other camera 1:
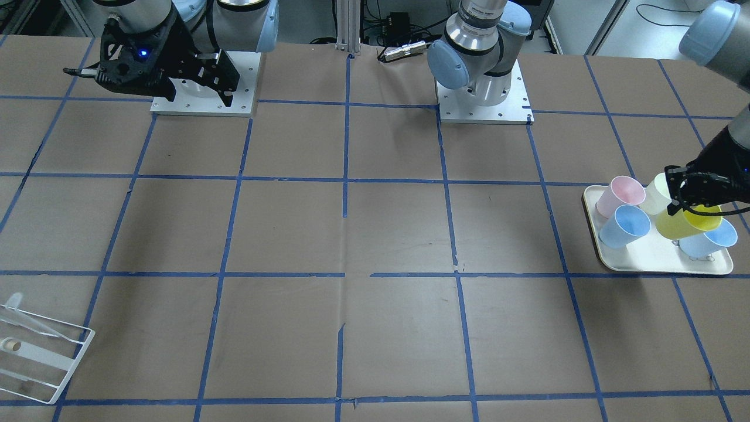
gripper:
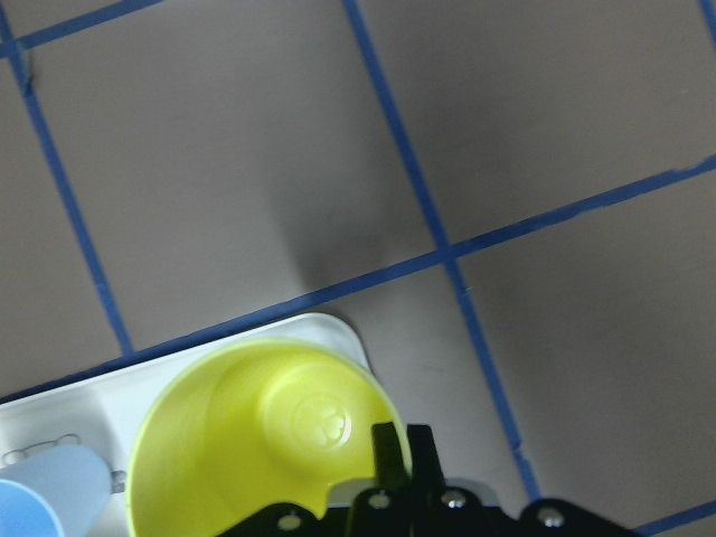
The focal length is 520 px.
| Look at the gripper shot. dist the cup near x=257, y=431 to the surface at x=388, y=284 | 18.2 centimetres. |
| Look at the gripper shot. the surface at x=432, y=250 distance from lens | 37.0 centimetres. |
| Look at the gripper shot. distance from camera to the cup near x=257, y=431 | 20.8 centimetres. |
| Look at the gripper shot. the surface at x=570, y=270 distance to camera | 37.2 centimetres. |
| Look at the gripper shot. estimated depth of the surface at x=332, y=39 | 36.4 centimetres. |
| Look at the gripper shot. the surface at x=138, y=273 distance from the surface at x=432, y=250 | 21.0 centimetres. |
